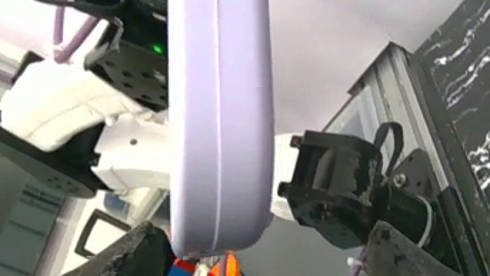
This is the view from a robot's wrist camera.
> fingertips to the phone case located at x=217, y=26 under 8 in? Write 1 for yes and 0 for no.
1
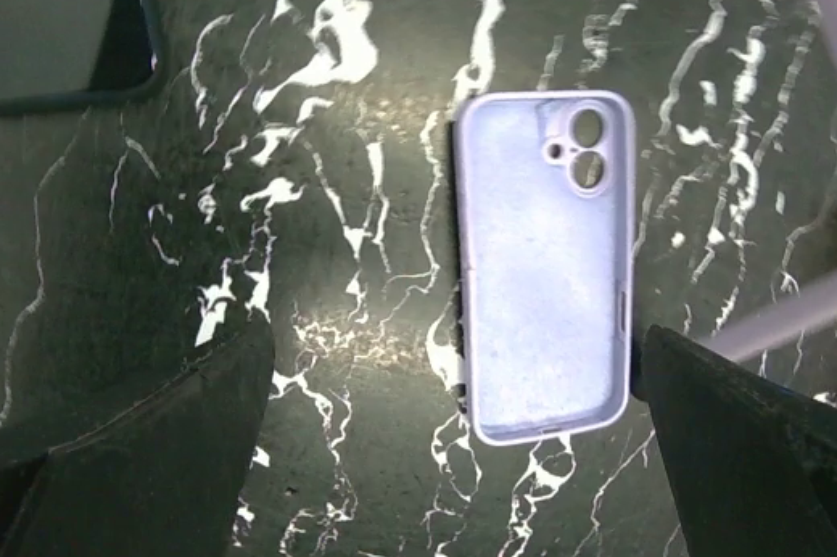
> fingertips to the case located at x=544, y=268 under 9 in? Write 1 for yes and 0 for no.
1
